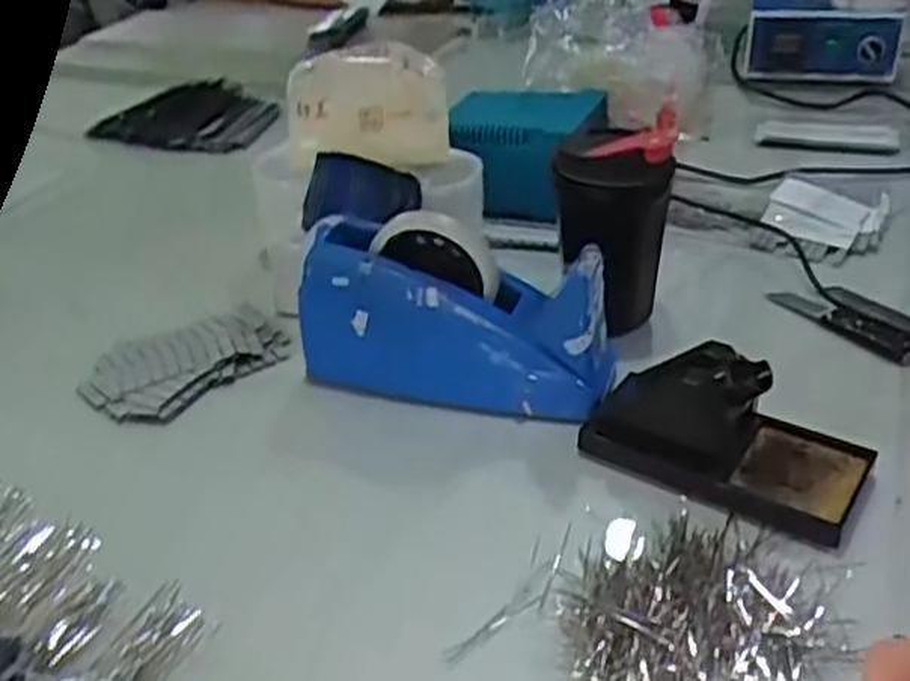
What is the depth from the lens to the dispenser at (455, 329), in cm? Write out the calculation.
Edge pixels: (299, 311), (614, 351)
Actual size parallel to the image plane ≈ 21.2 cm
Size in the image = sqrt((614 - 299)^2 + (351 - 311)^2) = 318 px
Focal length ≈ 910 px
Depth = focal length * actual size / size in the image = 910 * 21.2 / 318 = 60.7 cm
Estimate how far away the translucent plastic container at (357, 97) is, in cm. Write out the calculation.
Edge pixels: (286, 105), (447, 105)
Actual size parallel to the image plane ≈ 12.7 cm
Size in the image = 447 - 286 = 161 px
Depth = focal length * actual size / size in the image = 910 * 12.7 / 161 = 71.8 cm
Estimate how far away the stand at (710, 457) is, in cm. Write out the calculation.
Edge pixels: (611, 389), (861, 491)
Actual size parallel to the image plane ≈ 15.9 cm
Size in the image = sqrt((861 - 611)^2 + (491 - 389)^2) = 270 px
Depth = focal length * actual size / size in the image = 910 * 15.9 / 270 = 53.6 cm
